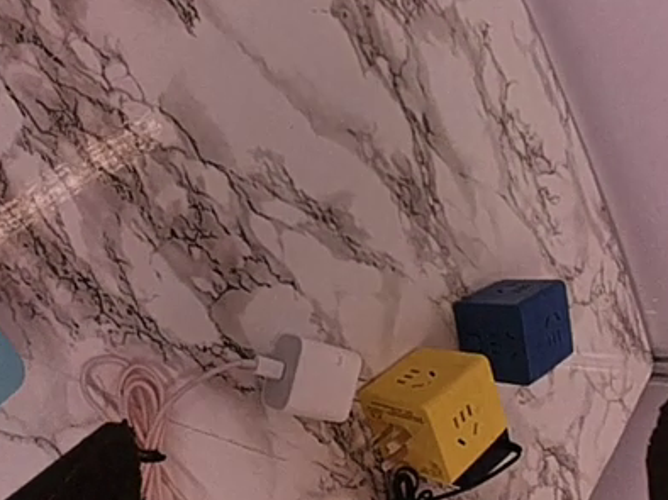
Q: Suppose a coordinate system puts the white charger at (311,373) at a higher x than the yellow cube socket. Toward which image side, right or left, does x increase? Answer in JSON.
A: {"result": "left"}
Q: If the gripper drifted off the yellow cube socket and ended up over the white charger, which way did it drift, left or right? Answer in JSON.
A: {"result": "left"}
